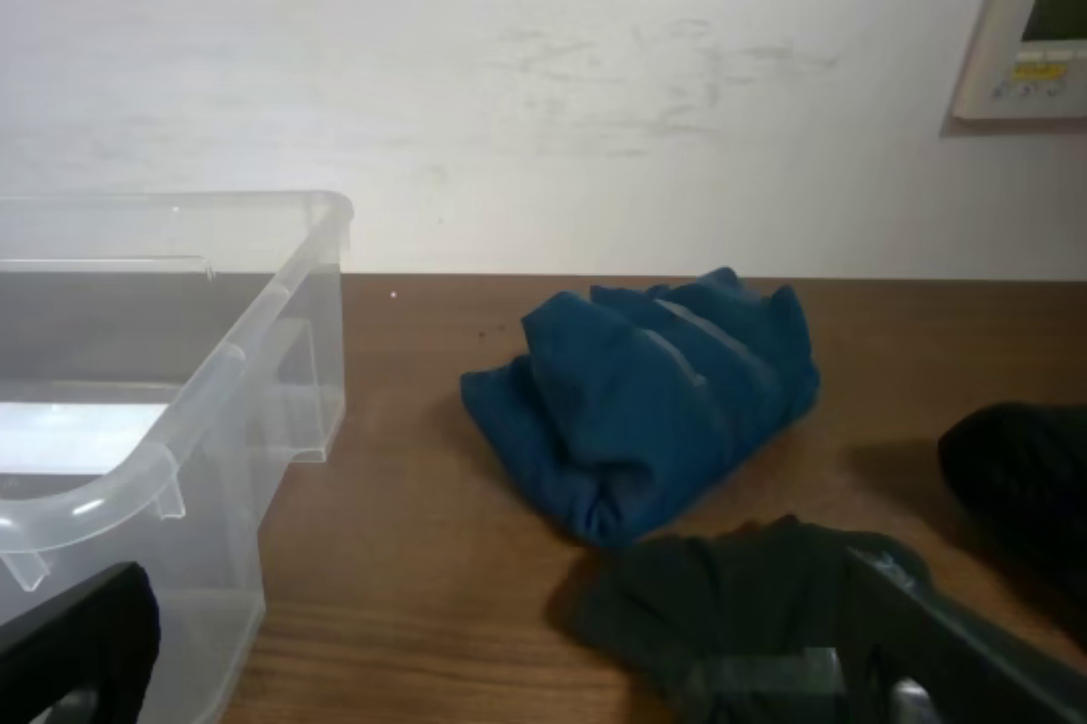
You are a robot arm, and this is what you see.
Sweeping sideways from the photo's centre, which direction gets you to the edge without ever passing the black garment at 1027,455, left or right?
left

Would the black garment at 1027,455 appear on the left or right if this photo were shown mirrored?
left

